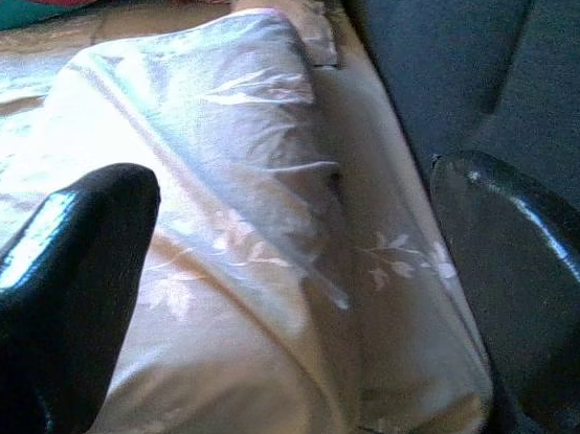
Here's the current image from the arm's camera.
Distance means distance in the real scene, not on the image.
measured distance the spot at [305, 38] to the spot at [49, 145] ... 454 millimeters
viewer distance to the spot at [49, 145] ... 493 millimeters
line length the spot at [366, 205] to the spot at [232, 313] ... 281 millimeters
the spot at [88, 223] z-depth ... 66 millimeters
point-to-point distance the spot at [88, 223]–the spot at [542, 409] ... 78 millimeters
range to the spot at [542, 409] ... 67 millimeters
lens-to-spot at [385, 306] distance ... 430 millimeters
